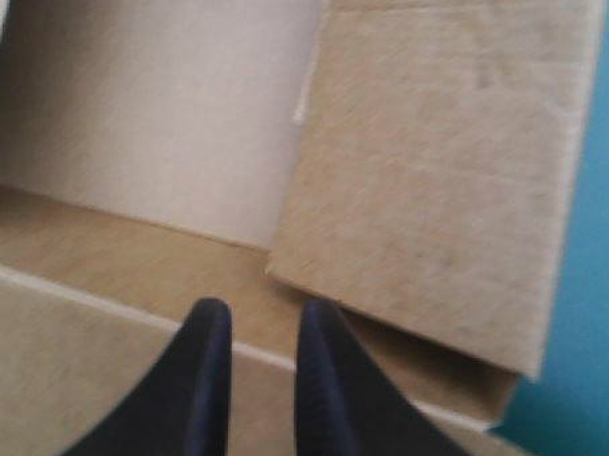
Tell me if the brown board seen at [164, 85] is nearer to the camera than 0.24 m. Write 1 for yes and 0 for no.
0
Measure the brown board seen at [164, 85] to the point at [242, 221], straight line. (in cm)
Somewhere around 7.6 cm.
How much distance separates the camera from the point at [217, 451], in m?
The camera is 0.102 m from the point at [217, 451].
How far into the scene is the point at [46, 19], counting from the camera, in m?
Approximately 0.316 m.
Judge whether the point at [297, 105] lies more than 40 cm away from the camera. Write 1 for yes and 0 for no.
0
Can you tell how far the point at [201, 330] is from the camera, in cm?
Maybe 10.4 cm.
